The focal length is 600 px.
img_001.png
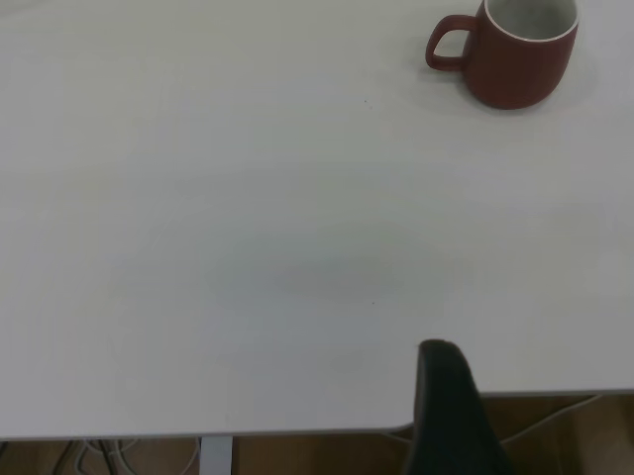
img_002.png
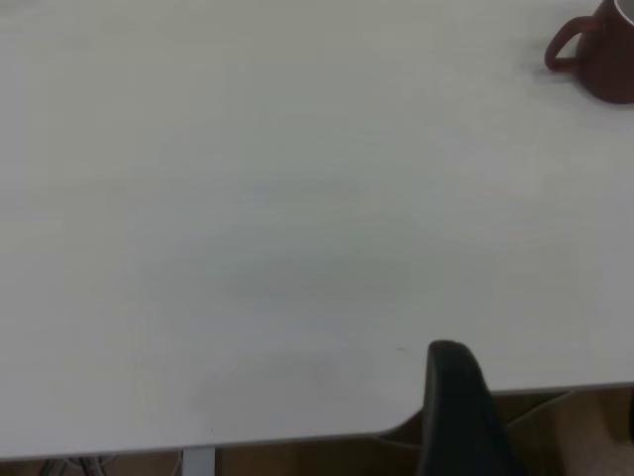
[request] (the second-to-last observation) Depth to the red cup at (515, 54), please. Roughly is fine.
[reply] roughly 19 inches
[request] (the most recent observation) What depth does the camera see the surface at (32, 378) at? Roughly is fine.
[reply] roughly 17 inches
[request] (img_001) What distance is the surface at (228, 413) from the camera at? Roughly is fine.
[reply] roughly 17 inches
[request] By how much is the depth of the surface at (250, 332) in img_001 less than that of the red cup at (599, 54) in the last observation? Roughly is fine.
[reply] 3 inches
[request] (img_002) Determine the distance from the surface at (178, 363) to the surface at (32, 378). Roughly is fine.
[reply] roughly 4 inches
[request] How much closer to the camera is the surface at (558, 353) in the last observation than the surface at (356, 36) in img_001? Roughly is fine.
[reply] 5 inches
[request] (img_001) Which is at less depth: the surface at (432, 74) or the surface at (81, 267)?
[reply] the surface at (81, 267)
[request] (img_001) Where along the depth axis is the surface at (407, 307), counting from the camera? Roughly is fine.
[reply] roughly 18 inches
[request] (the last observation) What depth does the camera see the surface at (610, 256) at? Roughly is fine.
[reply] roughly 19 inches
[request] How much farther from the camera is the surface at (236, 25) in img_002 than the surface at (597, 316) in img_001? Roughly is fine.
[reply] 5 inches
